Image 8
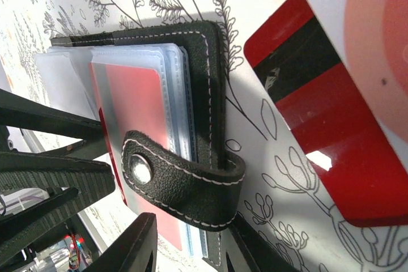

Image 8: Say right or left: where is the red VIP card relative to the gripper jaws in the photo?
Right.
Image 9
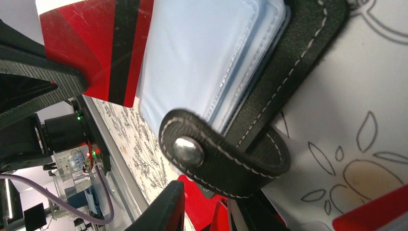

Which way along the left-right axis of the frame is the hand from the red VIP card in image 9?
Right.
